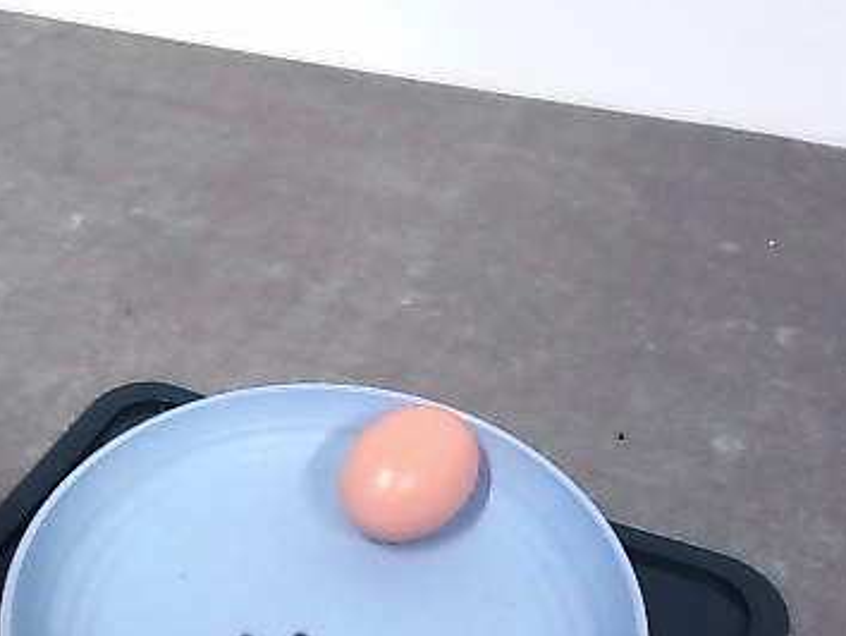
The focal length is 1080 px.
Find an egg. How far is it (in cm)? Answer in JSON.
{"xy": [409, 469], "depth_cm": 36.4}
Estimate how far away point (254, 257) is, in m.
0.541
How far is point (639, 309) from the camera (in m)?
0.504
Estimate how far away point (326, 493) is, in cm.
40.0
